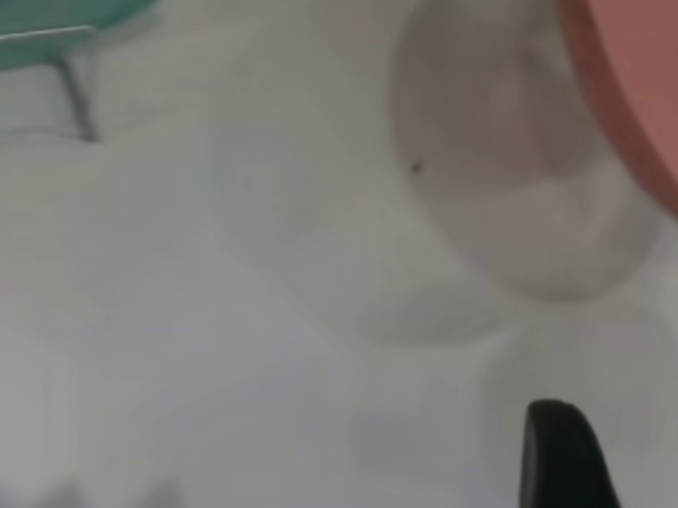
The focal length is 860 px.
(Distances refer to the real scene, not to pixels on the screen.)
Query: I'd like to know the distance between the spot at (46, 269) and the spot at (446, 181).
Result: Taking depth into account, the spot at (46, 269) and the spot at (446, 181) are 21.2 cm apart.
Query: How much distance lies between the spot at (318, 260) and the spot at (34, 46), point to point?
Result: The distance from the spot at (318, 260) to the spot at (34, 46) is 15.9 cm.
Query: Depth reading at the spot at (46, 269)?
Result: The distance from the camera to the spot at (46, 269) is 37.3 cm.
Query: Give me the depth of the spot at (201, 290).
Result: Measured from the camera, the spot at (201, 290) is 39.7 cm away.
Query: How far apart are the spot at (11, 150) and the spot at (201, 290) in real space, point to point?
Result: Measured in 3D, the distance from the spot at (11, 150) to the spot at (201, 290) is 10.0 cm.
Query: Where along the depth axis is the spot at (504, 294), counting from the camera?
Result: The distance between the lens and the spot at (504, 294) is 46.5 cm.
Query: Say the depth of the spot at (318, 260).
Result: In camera coordinates, the spot at (318, 260) has a depth of 42.6 cm.
